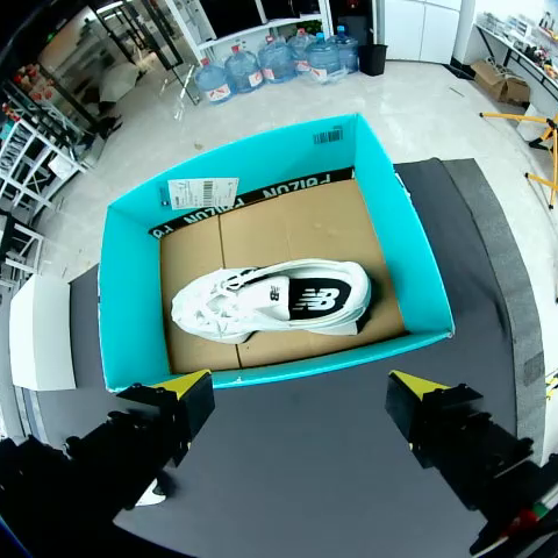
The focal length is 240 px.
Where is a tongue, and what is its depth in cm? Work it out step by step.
Location: (266, 295)
Endpoints: (263, 280), (263, 313)
Size in pixels = 313 − 280 = 33 px
Physical size ≈ 4.0 cm
Depth = focal length × physical size ÷ size in pixels = 240 × 4.0 ÷ 33 = 29.1 cm
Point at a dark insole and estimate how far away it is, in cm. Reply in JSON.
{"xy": [313, 297], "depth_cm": 31.4}
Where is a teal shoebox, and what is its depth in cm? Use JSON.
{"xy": [338, 145], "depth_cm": 30.4}
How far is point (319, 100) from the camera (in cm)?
148.1
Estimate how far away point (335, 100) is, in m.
1.459
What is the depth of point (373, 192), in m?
0.315
